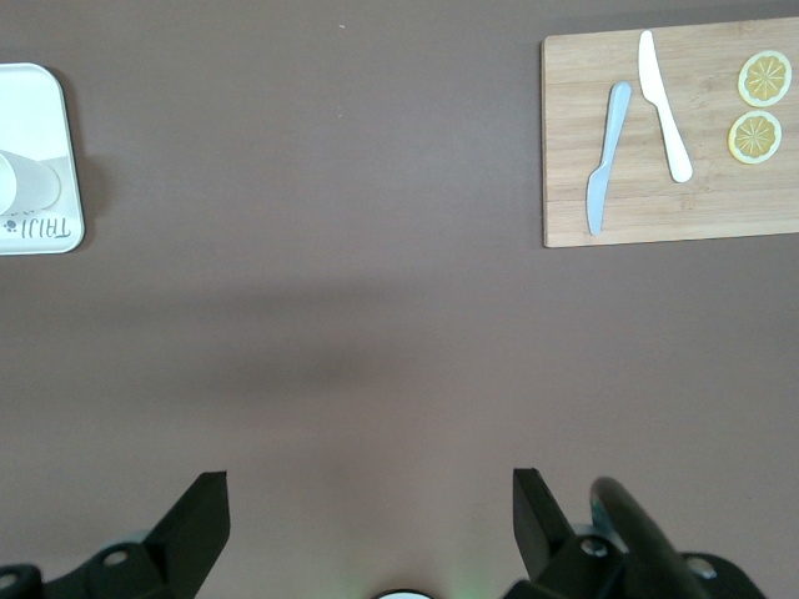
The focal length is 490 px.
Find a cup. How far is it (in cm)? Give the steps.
Location: (29, 181)
Endpoints: (29, 159), (29, 210)
Apparent size = 210 − 159 = 51 px
True size ≈ 6.1 cm
Depth = focal length × true size ÷ apparent size = 490 × 6.1 ÷ 51 = 58.6 cm
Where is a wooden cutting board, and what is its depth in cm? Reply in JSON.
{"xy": [730, 199], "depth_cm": 57.2}
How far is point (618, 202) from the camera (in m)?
0.57
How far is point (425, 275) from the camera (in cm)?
60.5
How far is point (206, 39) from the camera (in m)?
0.56
